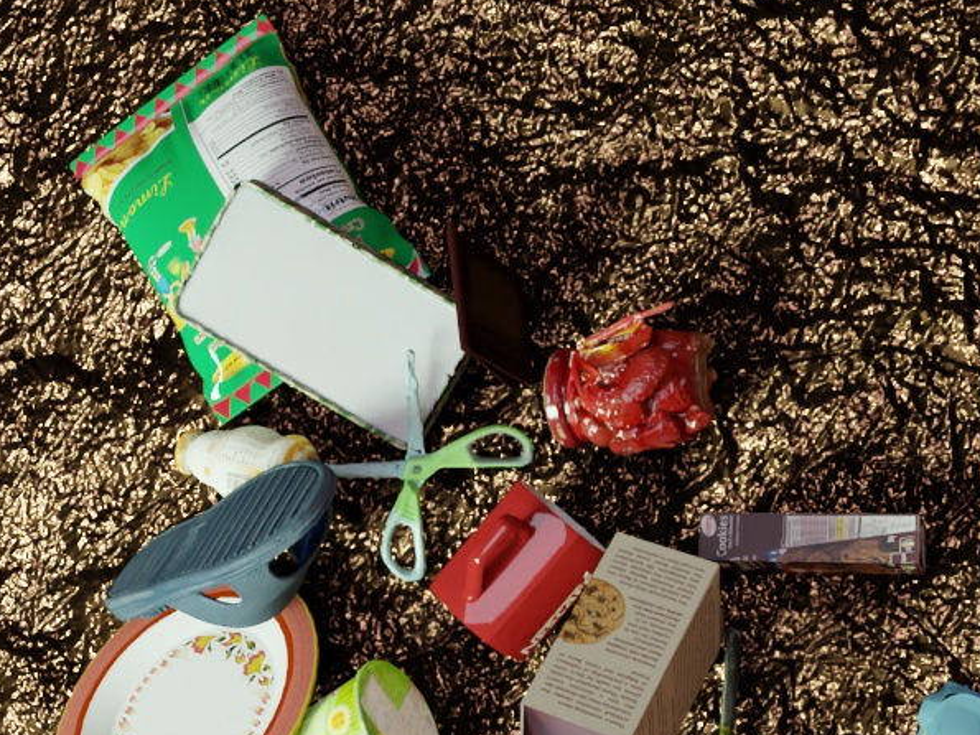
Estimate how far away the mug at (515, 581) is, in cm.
102.9
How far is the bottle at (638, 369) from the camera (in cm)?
102.8
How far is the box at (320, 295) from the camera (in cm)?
108.9
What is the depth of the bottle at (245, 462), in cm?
113.7
